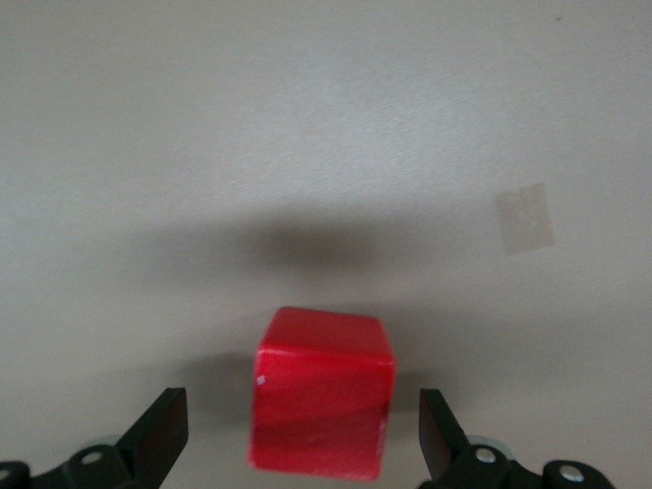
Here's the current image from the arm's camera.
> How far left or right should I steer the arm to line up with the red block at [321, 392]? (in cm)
0.8 right
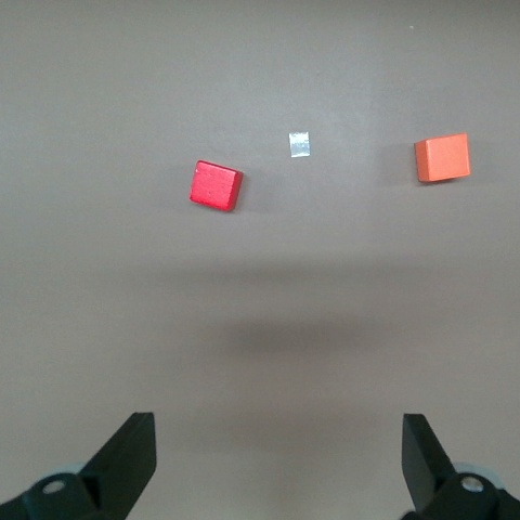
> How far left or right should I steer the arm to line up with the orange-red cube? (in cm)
17.1 right
